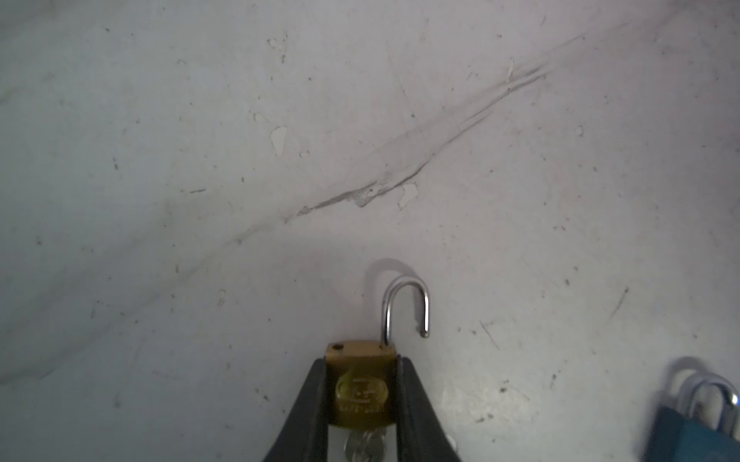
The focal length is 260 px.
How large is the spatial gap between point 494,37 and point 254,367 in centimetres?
15.9

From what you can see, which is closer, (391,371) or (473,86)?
(391,371)

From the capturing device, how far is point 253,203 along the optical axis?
103mm

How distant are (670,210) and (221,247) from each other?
183mm

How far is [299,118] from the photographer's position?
10.5 cm

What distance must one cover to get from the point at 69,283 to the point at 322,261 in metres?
0.10

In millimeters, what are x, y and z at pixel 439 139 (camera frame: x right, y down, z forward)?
(31, -34, 107)

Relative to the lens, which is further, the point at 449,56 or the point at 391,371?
the point at 449,56

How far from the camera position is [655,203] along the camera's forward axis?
0.353ft

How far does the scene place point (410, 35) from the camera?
0.11m

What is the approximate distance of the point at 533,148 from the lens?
107 millimetres

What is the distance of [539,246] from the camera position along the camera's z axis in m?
0.10

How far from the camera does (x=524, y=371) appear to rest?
4.01 inches

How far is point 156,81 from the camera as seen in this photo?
0.344 feet

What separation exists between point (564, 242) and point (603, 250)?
0.055 ft

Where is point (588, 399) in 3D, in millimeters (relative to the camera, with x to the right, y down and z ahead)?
(88, 63, 102)
